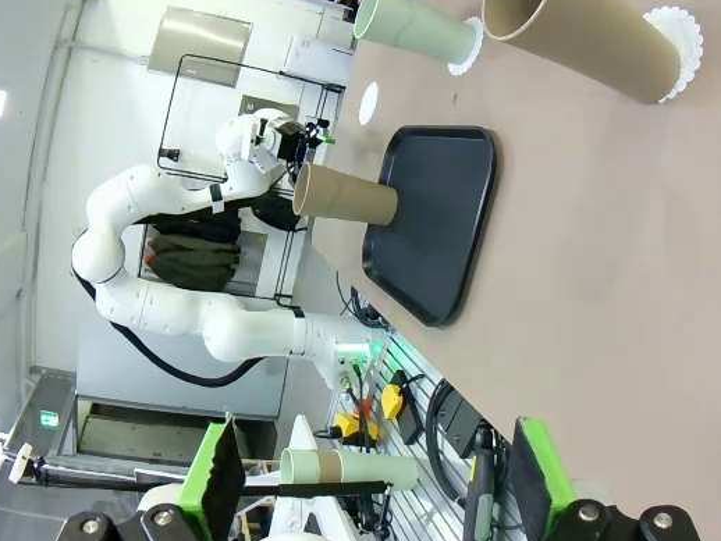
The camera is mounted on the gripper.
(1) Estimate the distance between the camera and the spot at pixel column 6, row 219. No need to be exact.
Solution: 325 centimeters
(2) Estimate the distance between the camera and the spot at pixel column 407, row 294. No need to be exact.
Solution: 75 centimeters
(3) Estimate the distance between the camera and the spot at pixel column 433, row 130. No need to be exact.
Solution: 72 centimeters
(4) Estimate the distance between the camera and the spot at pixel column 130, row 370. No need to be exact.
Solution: 417 centimeters
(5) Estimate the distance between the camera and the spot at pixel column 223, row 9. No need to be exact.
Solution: 395 centimeters
